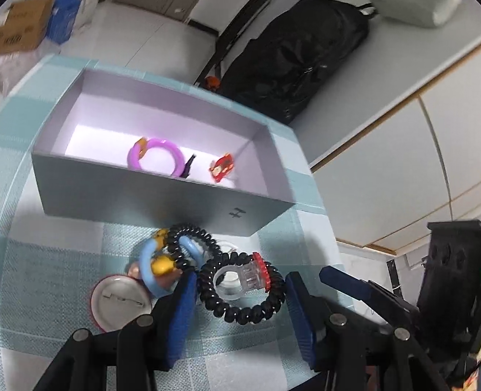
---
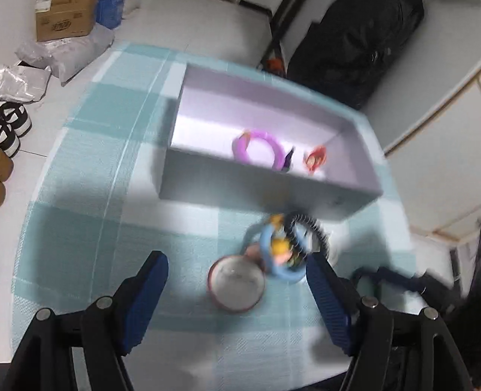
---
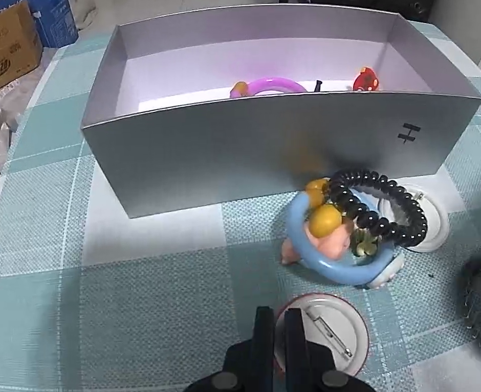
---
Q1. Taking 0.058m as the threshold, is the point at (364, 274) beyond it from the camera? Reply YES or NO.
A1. YES.

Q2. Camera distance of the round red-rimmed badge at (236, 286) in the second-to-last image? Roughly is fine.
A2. 0.16m.

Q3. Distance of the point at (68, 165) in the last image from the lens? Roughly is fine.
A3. 0.18m.

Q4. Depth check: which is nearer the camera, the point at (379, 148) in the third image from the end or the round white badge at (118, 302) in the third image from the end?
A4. The round white badge at (118, 302) in the third image from the end.

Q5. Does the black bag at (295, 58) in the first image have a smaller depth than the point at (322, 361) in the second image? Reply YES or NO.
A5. NO.

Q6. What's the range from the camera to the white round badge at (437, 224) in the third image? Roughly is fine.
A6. 0.15m.

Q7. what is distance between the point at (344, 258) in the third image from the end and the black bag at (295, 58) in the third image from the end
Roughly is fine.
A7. 1.05m.

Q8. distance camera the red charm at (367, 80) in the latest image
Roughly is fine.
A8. 0.19m.

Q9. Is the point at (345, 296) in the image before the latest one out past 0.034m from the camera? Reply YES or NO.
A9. YES.

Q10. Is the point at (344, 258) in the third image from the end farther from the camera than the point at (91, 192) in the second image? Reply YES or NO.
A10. YES.

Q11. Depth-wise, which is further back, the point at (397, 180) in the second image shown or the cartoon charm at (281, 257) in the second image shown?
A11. The point at (397, 180) in the second image shown.

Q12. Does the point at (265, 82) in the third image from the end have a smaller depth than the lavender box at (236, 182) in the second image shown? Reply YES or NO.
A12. NO.

